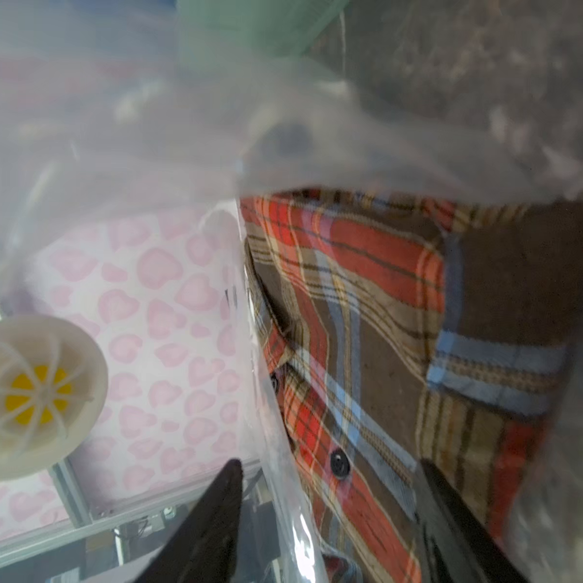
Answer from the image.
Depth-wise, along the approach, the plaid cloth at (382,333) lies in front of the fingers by 5.0cm.
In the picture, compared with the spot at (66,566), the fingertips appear higher.
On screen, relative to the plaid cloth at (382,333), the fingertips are lower.
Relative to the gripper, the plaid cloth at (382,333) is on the right.
